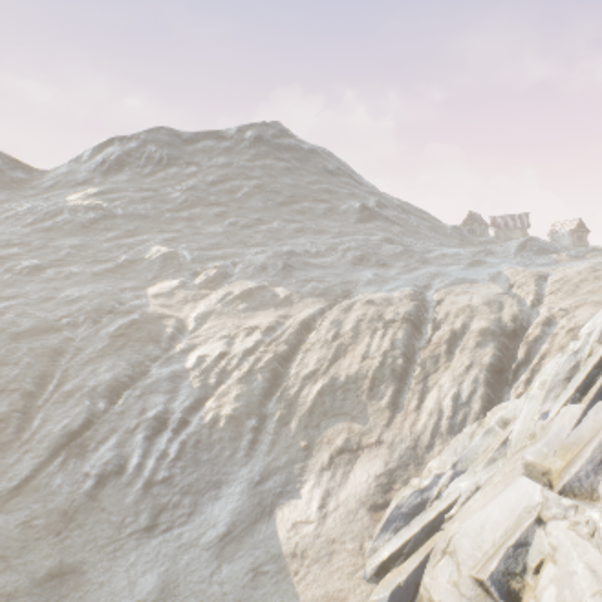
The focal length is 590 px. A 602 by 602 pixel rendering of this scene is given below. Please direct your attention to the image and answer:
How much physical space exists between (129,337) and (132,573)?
24.7 metres

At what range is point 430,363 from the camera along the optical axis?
128 ft

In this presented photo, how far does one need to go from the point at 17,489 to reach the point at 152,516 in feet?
27.5

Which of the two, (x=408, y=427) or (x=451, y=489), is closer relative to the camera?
(x=451, y=489)

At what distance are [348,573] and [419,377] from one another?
49.6ft

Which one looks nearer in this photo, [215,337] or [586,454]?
[586,454]

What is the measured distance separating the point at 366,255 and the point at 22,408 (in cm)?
4156

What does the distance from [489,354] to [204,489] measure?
1921cm

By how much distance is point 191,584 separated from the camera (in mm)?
27608

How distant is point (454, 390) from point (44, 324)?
1432 inches

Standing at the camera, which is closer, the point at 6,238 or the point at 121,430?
the point at 121,430

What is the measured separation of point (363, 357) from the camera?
41.9 metres

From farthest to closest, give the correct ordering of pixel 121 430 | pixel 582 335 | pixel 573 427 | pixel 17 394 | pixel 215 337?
1. pixel 215 337
2. pixel 17 394
3. pixel 121 430
4. pixel 582 335
5. pixel 573 427

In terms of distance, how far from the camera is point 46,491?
3484 centimetres

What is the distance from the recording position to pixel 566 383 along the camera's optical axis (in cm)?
2476

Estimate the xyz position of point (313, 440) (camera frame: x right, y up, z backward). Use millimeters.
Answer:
(992, -8369, -35767)

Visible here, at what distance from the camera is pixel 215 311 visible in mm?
56300

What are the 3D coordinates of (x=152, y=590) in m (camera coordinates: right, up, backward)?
(-6.31, -12.82, -27.78)

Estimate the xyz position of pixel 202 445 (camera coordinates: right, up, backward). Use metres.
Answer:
(-5.58, -8.59, -36.44)

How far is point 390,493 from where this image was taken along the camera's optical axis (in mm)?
29883

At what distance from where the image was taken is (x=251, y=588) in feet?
87.2

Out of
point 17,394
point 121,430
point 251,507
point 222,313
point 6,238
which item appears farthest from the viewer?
point 6,238

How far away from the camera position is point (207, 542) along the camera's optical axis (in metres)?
29.9
